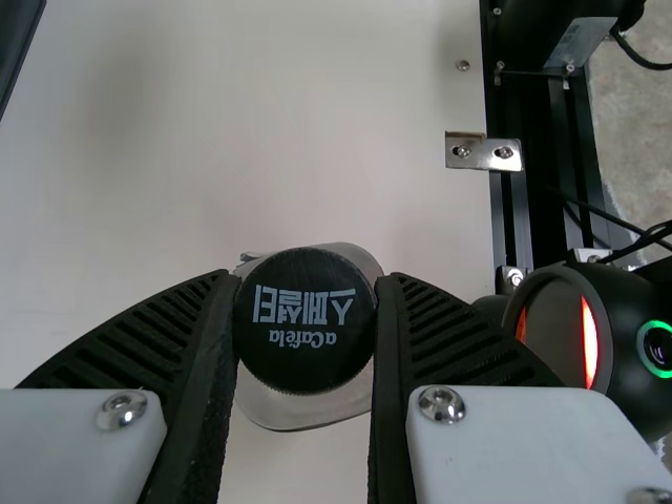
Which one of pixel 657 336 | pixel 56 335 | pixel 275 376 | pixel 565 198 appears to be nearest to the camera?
pixel 275 376

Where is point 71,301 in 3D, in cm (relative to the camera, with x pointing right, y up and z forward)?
(-22.2, -4.7, 34.1)

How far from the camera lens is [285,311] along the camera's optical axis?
4.31 inches

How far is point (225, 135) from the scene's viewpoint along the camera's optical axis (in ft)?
1.273

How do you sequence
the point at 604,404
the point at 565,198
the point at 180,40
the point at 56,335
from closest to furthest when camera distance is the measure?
1. the point at 604,404
2. the point at 56,335
3. the point at 565,198
4. the point at 180,40

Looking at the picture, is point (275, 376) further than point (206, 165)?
No

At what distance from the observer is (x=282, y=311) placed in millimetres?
109

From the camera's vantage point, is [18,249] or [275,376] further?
[18,249]

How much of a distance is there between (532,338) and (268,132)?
284 millimetres

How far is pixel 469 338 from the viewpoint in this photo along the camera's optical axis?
92 millimetres

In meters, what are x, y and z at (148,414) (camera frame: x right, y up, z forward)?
(-0.031, -0.027, 0.066)

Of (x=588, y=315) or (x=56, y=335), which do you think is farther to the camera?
(x=56, y=335)

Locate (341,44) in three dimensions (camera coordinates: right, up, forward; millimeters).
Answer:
(6, 207, 419)

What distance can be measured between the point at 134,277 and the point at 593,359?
0.333 m

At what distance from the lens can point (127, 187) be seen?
1.224 feet

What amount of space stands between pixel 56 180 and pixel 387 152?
309 mm

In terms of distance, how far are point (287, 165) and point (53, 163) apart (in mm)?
221

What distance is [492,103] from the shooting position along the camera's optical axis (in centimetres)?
40.3

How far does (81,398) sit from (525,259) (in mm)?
356

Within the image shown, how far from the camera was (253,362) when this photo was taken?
10.8 centimetres

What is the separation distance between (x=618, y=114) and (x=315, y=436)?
4.873ft

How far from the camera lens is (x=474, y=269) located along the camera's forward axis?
1.141ft

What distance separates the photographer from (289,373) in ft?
0.354
